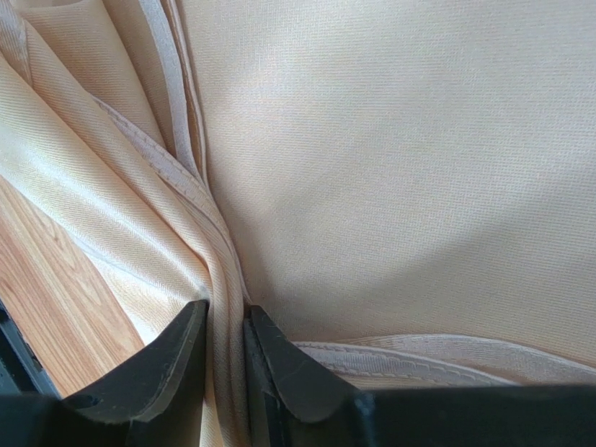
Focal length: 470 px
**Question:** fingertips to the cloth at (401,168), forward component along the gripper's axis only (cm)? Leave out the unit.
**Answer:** 0.6

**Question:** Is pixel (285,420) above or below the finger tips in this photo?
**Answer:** below

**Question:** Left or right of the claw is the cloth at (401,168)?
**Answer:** right

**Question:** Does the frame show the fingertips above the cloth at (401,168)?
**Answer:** no

